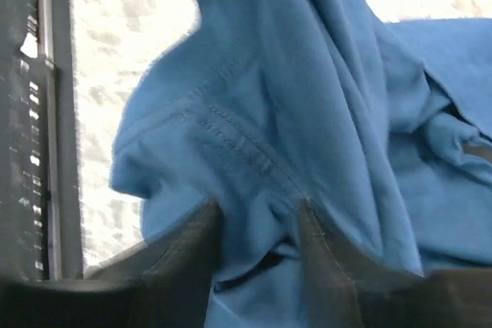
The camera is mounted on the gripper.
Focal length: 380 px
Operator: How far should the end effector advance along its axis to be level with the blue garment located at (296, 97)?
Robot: 14 mm.
